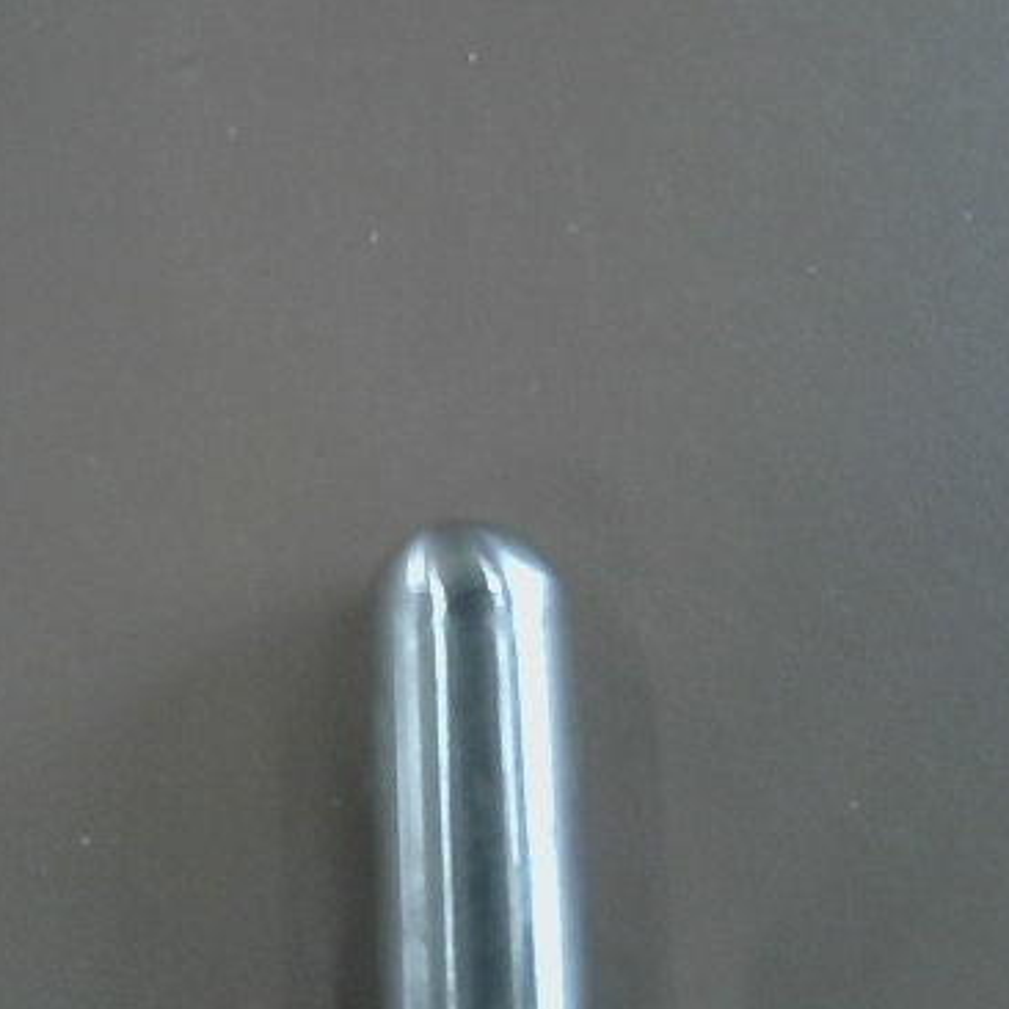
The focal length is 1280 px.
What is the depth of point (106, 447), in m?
0.168
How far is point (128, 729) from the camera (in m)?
0.164
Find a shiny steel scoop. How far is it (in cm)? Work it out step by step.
Position in the image: (475, 776)
Edges: (379, 826), (575, 819)
Size in pixels = √((575 - 379)² + (826 - 819)²) = 196 px
Actual size ≈ 2.3 cm
Distance = focal length · actual size / size in pixels = 1280 · 2.3 / 196 = 15.0 cm
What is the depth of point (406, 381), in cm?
17.0
